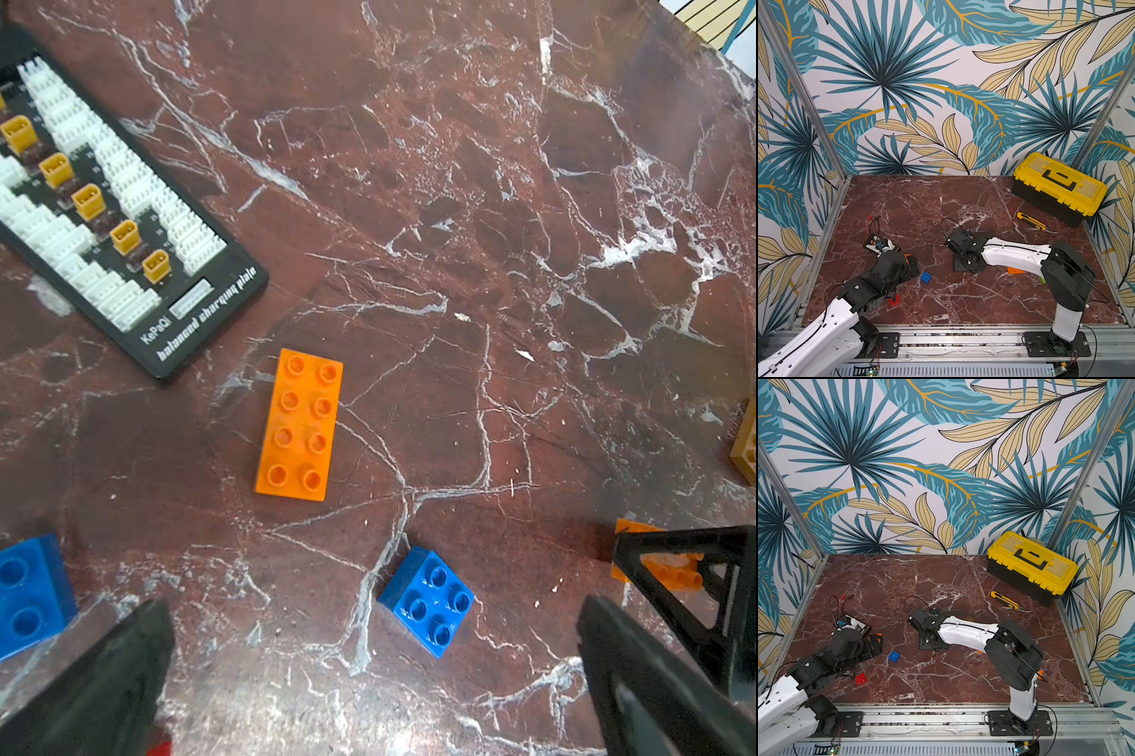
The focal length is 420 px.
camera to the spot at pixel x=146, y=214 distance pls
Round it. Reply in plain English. In this image, the depth of the spot at pixel x=146, y=214 is roughly 18 cm.
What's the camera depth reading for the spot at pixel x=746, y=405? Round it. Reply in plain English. The camera depth at the spot at pixel x=746, y=405 is 36 cm.
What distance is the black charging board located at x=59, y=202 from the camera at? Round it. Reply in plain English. The z-distance from the camera to the black charging board located at x=59, y=202 is 17 cm.
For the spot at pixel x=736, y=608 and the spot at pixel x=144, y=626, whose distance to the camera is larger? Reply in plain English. Out of the spot at pixel x=736, y=608 and the spot at pixel x=144, y=626, the one further from the camera is the spot at pixel x=736, y=608.
